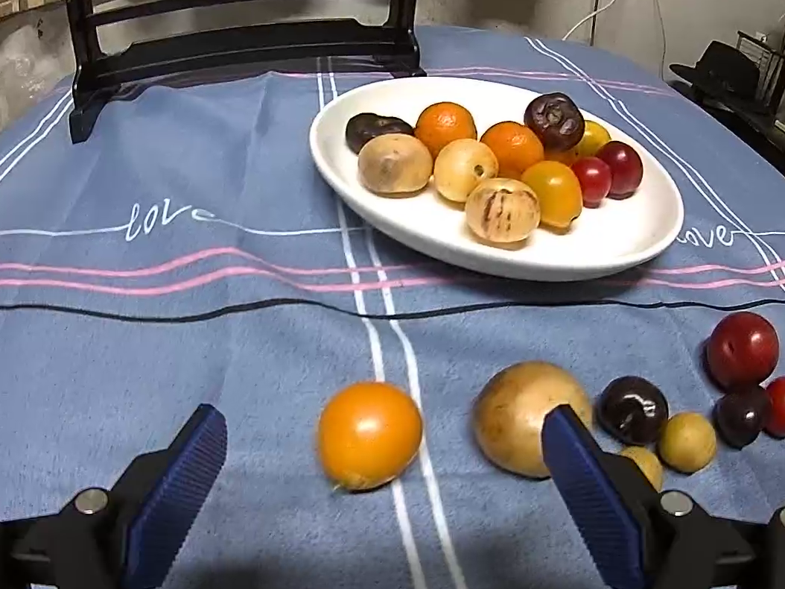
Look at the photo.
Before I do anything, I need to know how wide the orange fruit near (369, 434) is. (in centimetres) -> About 3.6 cm.
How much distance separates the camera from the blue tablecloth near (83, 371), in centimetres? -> About 17.4 cm.
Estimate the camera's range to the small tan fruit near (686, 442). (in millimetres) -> About 149 mm.
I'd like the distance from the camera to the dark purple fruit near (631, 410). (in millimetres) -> About 161 mm.
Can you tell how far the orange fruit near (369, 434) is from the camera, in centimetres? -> About 14.3 cm.
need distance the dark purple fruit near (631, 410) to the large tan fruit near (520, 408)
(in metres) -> About 0.054 m.
